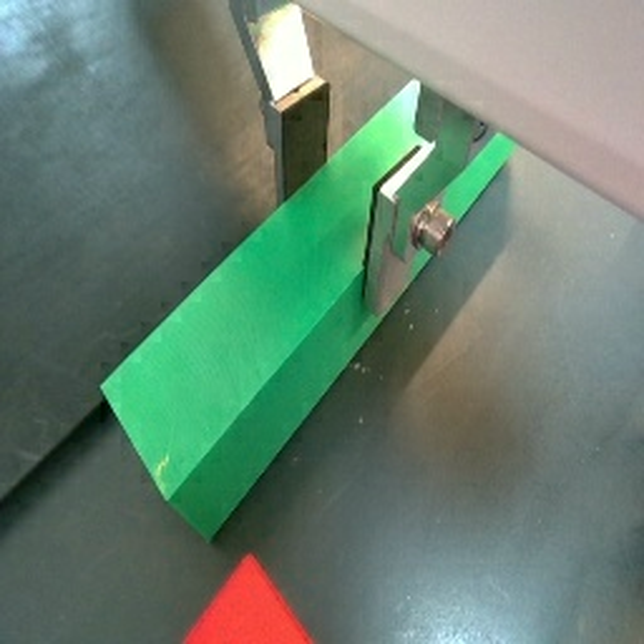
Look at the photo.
When you look at this photo, can you tell me which of the two, pixel x=46, y=494 or pixel x=413, y=212, is positioned farther away from the camera that took it? Tell me briefly.

Between pixel x=46, y=494 and pixel x=413, y=212, the one lying at greater depth is pixel x=46, y=494.

When you look at this photo, can you tell me which of the two, pixel x=421, y=192 or pixel x=79, y=521, is positioned farther away from the camera that took it? Tell me briefly.

Between pixel x=421, y=192 and pixel x=79, y=521, the one lying at greater depth is pixel x=79, y=521.

Depth to pixel x=431, y=494, please. Use cm. No need to be exact. Tell me briefly.

The camera sees pixel x=431, y=494 at a depth of 13 centimetres.

How far is pixel x=46, y=494 to pixel x=86, y=594 (cm)? No need to be exact. Tell me briefly.

A straight line from pixel x=46, y=494 to pixel x=86, y=594 would be 4 centimetres long.

Please report the distance between the lens and pixel x=86, y=594. Use cm. No need to be exact. Tell me briefly.

Pixel x=86, y=594 has a depth from the camera of 13 centimetres.

